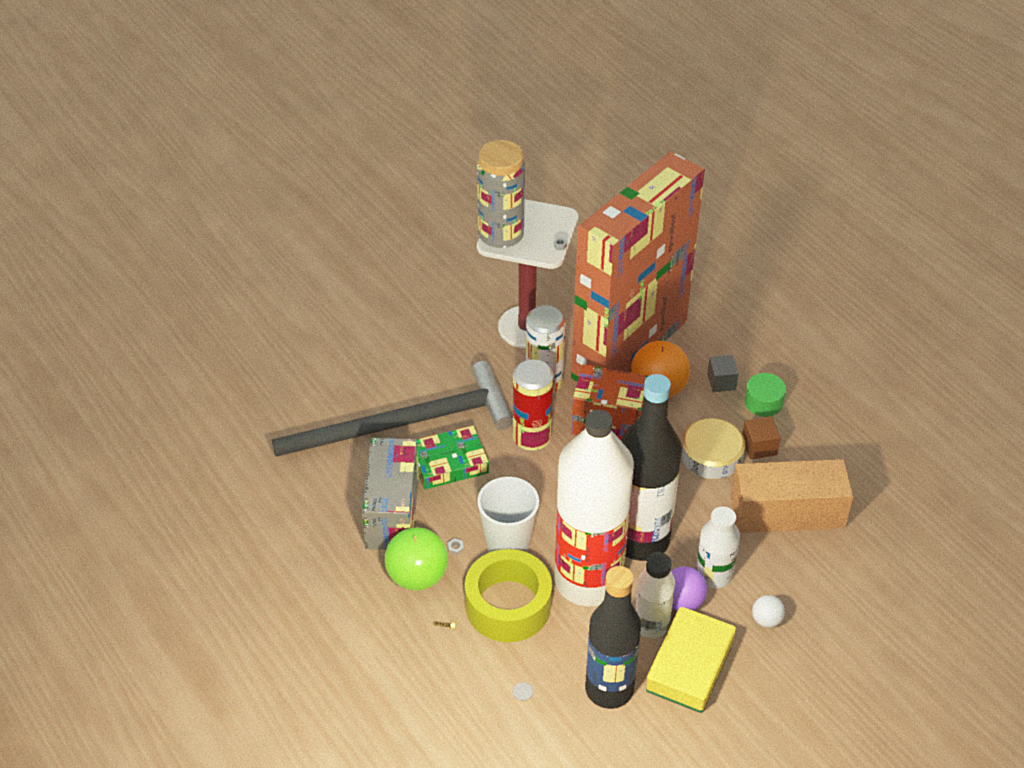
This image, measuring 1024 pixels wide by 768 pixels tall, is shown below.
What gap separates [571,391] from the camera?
2295mm

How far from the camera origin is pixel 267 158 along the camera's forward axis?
263.2 cm

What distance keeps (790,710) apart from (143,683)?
2.575 feet

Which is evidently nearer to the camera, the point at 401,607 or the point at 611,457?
the point at 611,457

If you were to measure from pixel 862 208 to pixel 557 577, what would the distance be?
877 mm

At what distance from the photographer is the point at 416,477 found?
214.9 cm

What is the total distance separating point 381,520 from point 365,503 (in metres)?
0.030

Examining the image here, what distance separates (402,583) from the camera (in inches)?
80.02

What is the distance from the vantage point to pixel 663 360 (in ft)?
7.334

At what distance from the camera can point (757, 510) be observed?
2.094 m

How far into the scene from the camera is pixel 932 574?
6.846ft

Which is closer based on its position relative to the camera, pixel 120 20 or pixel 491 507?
pixel 491 507

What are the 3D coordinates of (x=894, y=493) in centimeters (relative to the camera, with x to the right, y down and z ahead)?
(51.3, 14.7, 217.5)

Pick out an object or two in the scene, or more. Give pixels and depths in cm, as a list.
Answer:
- hammer (407, 415): 223.4 cm
- box (791, 496): 208.3 cm

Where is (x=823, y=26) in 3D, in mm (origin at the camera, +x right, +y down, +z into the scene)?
(553, -634, 2878)

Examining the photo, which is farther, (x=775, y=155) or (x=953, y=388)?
(x=775, y=155)

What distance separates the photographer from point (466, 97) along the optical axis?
2.739 meters

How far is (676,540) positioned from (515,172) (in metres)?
0.525
